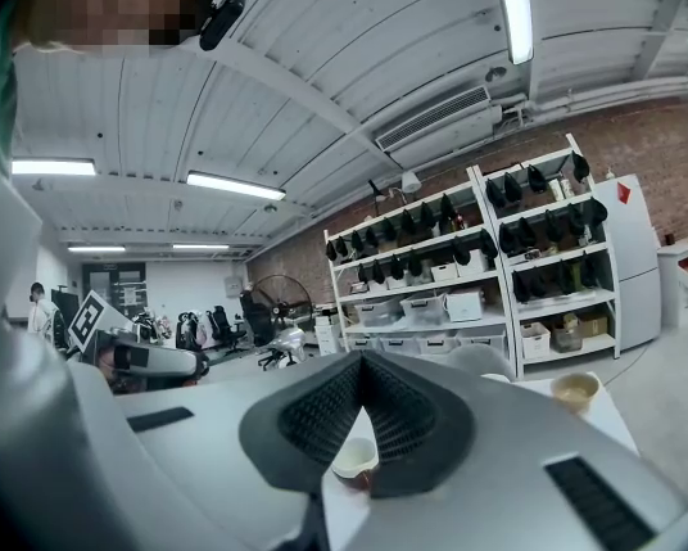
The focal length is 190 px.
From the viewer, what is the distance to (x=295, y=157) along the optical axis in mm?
2359

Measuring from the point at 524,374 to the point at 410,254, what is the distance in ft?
5.502

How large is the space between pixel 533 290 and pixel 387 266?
5.082ft

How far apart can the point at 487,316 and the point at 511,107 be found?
2.269 metres

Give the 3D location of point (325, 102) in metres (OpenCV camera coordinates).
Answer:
(-0.215, -1.635, 1.452)

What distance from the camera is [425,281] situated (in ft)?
6.241

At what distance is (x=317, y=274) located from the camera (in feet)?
13.824

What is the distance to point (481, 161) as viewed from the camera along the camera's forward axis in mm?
1852

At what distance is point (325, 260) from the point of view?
4008mm

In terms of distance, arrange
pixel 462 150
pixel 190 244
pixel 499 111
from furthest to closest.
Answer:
pixel 190 244, pixel 462 150, pixel 499 111

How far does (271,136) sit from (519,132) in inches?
119.19

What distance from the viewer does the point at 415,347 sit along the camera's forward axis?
6.632ft

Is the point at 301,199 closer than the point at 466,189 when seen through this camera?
No

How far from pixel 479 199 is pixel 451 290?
1.030m

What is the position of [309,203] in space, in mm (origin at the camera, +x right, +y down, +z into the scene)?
(-733, -1502, 3910)

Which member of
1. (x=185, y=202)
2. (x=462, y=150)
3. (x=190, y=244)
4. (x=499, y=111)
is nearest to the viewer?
(x=499, y=111)

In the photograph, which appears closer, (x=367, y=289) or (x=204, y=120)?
(x=204, y=120)

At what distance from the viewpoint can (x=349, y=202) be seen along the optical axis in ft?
10.961

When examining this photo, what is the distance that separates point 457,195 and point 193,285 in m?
6.187

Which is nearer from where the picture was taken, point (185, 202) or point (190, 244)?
point (185, 202)

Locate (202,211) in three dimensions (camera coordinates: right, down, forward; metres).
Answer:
(-2.713, -1.165, 3.175)

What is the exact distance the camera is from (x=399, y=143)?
188.9cm

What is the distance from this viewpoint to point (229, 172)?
2.362m
